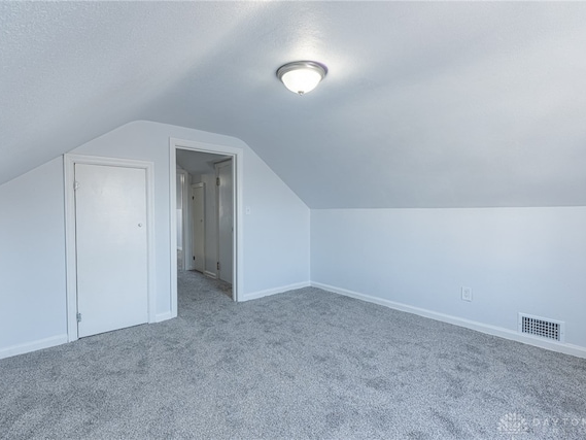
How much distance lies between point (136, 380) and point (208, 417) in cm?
71

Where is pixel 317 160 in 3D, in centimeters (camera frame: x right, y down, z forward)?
(28, -68, 359)

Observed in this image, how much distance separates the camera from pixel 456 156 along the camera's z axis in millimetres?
2652

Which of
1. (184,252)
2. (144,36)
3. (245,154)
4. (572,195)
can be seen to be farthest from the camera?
(184,252)

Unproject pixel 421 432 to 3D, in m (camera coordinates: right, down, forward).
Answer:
(0.68, 1.12, 1.69)

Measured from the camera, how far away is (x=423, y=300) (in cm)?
354

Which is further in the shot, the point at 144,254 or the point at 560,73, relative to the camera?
the point at 144,254

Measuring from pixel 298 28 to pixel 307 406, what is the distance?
2.10 metres

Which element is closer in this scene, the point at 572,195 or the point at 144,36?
the point at 144,36

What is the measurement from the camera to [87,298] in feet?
9.45

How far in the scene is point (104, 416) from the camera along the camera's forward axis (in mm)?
1762

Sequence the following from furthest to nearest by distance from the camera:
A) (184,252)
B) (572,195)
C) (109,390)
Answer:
1. (184,252)
2. (572,195)
3. (109,390)

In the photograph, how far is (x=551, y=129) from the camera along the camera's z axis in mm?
2074

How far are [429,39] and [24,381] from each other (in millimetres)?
3294

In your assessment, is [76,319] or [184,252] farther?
[184,252]

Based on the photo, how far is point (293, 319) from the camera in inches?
133

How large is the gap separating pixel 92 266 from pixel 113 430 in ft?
5.61

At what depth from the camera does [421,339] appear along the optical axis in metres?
2.88

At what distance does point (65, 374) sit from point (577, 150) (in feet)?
12.6

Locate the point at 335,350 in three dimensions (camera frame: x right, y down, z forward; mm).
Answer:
(348, 1091, 2639)

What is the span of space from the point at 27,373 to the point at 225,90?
2530mm

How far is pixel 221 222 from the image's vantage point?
198 inches

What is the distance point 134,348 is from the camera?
2.65m
